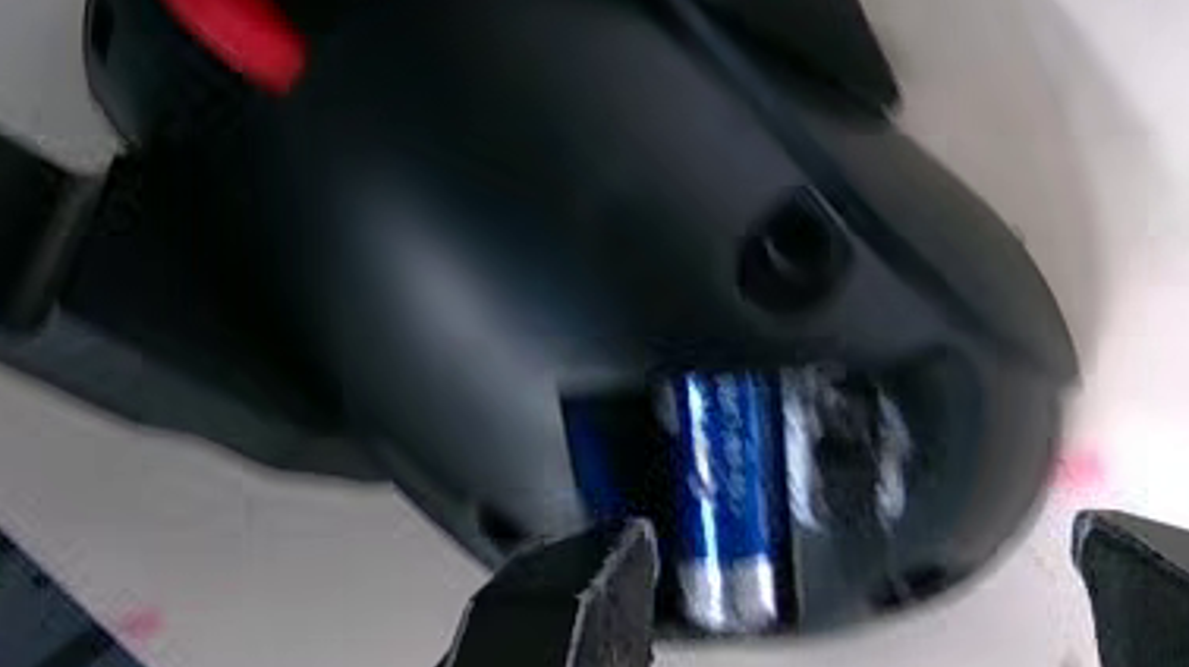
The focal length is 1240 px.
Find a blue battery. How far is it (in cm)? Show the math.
Position in the image: (728, 479)
Edge pixels: (678, 506), (782, 502)
Apparent size = √((782 − 678)² + (506 − 502)²) = 104 px
Physical size ≈ 1.0 cm
Distance = focal length × physical size ÷ apparent size = 1240 × 1.0 ÷ 104 = 11.9 cm
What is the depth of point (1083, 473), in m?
0.138
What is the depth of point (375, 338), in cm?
11.3
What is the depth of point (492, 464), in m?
0.116
